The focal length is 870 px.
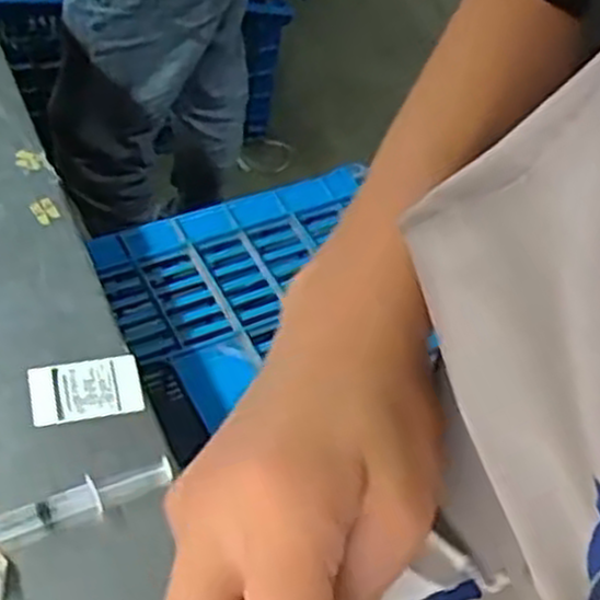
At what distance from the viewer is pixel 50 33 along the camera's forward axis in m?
1.700

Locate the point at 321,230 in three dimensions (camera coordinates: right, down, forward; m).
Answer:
(0.023, -0.075, 0.955)

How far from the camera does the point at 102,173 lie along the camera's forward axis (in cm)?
134.7

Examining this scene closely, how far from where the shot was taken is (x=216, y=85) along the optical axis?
4.717ft

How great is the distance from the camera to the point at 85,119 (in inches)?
49.79

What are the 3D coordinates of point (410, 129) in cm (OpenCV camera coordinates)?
(4.4, -6.9, 36.0)

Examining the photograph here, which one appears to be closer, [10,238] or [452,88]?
[452,88]

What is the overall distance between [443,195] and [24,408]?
1.603 ft

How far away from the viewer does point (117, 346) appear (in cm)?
68.2

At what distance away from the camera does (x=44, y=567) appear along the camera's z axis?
0.565 meters

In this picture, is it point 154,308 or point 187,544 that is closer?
point 187,544

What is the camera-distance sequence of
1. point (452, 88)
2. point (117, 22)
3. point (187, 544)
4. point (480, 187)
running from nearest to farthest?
point (480, 187) < point (187, 544) < point (452, 88) < point (117, 22)

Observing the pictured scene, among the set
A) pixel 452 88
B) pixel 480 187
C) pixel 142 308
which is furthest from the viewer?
pixel 142 308

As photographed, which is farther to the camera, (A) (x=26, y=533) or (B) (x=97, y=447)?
(B) (x=97, y=447)

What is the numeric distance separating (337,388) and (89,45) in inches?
40.58

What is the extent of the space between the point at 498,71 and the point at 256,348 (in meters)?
0.514

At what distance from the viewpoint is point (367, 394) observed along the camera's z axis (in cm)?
25.1

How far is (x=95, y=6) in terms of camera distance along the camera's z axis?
1125 millimetres

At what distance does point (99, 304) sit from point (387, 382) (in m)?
0.500

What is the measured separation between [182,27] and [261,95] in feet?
2.499

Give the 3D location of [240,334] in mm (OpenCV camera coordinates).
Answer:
(-57, 33, 830)

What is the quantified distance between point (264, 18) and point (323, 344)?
154.6cm

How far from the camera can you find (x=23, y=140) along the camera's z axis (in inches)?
31.66
